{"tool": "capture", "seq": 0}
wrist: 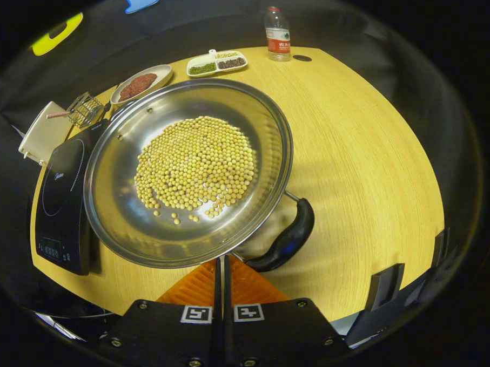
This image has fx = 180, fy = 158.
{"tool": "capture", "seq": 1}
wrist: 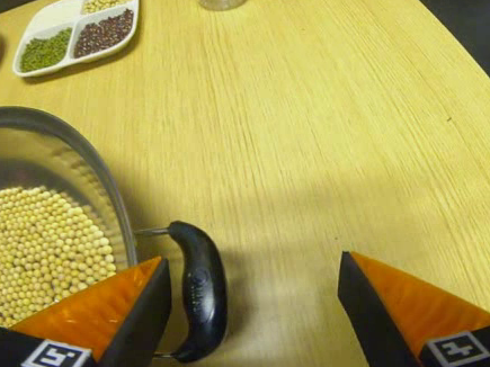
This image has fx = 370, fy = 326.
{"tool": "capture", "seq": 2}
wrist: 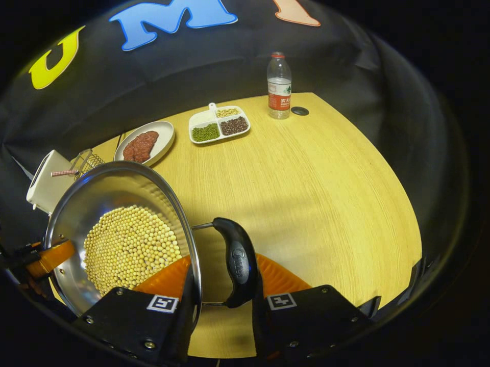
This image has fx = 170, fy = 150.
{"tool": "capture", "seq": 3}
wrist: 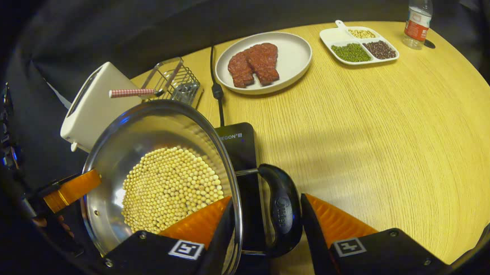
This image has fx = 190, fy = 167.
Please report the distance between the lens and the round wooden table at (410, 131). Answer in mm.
163

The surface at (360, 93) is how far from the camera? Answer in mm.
220

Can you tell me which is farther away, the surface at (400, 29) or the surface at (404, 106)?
surface at (400, 29)

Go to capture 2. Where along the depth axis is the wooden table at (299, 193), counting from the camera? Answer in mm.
245

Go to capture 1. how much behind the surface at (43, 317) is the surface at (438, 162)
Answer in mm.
127

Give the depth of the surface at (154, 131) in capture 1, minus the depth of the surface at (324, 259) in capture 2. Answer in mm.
93

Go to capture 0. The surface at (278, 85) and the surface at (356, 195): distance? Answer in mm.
282

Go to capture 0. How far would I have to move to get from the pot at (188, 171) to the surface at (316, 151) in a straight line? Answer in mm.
180

